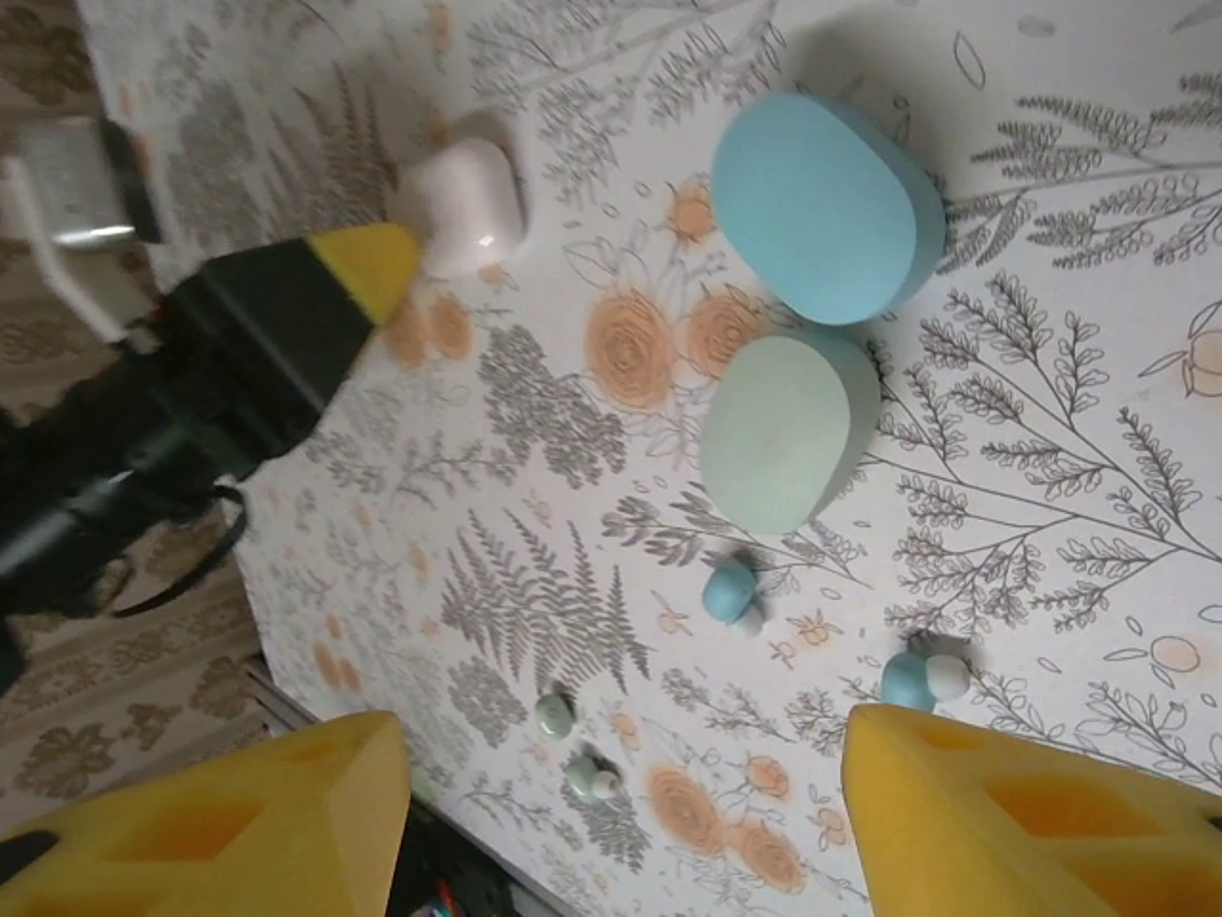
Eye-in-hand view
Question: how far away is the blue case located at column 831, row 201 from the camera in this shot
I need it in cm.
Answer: About 16.8 cm from the camera.

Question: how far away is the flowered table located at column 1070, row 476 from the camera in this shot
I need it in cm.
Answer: About 17.3 cm from the camera.

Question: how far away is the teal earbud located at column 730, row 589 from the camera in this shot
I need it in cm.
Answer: About 24.3 cm from the camera.

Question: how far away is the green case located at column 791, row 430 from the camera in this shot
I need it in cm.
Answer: About 19.3 cm from the camera.

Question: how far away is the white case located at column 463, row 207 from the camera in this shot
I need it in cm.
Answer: About 26.5 cm from the camera.

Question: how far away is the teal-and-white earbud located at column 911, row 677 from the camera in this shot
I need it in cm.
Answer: About 20.5 cm from the camera.

